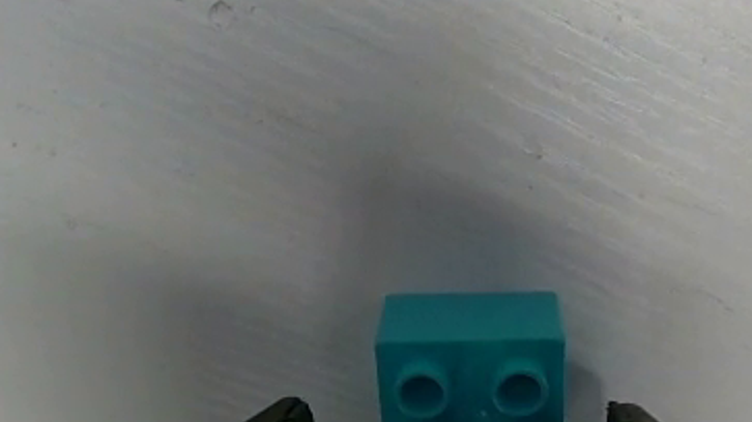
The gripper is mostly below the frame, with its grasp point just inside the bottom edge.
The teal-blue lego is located 2.0 centimetres from the end effector's fingertips.
